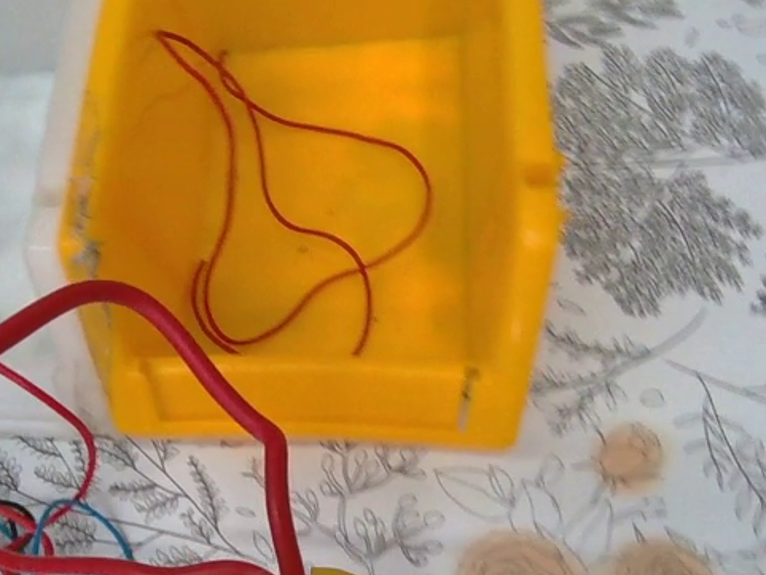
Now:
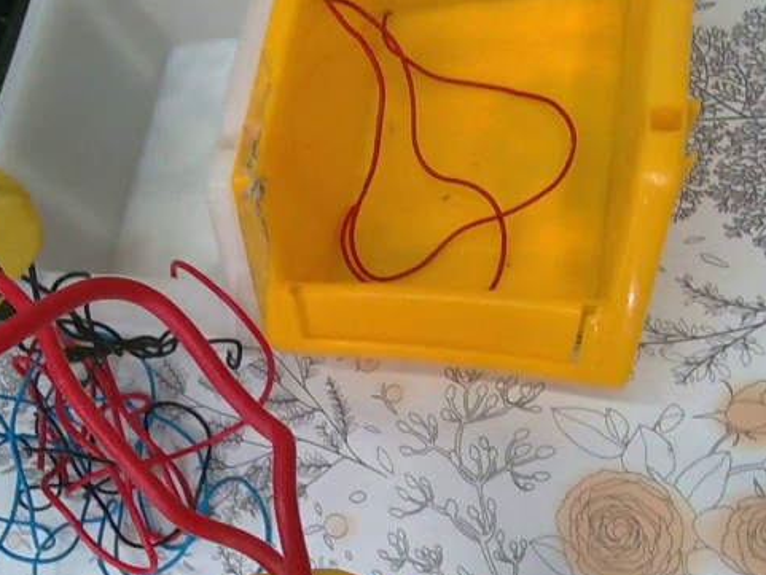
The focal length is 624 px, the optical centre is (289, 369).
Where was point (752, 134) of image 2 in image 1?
[587, 182]
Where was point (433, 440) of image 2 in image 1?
[315, 518]
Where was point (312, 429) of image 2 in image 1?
[177, 518]
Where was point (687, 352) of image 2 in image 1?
[557, 400]
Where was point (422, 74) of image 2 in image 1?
[267, 118]
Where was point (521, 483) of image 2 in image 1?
[413, 556]
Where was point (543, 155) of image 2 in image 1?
[398, 203]
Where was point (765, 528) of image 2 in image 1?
[649, 574]
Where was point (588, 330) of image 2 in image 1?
[472, 394]
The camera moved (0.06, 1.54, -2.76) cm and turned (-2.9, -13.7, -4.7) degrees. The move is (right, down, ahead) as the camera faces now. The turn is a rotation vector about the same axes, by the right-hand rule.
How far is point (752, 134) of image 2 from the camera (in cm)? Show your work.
Same point in image 1: (587, 182)
Lens distortion: small
Without the rotation = (587, 182) rotated by (2.9, 13.7, 4.7) degrees = (826, 148)
Parallax in x = 826 - 752 = 74 px
Pixels from centre = 826 - 289 = 537 px
Depth = (focal length · move right - pixels from centre · move ahead) / parallax = (624 · 0.06 - 537 · (-2.76)) / 74 = (37.44 - (-1482.12)) / 74 = 1519.56 / 74 = 20.5 cm
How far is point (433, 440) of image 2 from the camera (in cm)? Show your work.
Same point in image 1: (315, 518)
Lens distortion: small
Without the rotation = (315, 518) rotated by (2.9, 13.7, 4.7) degrees = (456, 498)
Parallax in y = 498 - 440 = 58 px
Pixels from centre = 498 - 369 = 129 px
Depth = (focal length · move down - pixels from centre · move ahead) / parallax = (624 · 1.54 - 129 · (-2.76)) / 58 = (960.96 - (-356.04)) / 58 = 1317 / 58 = 22.7 cm
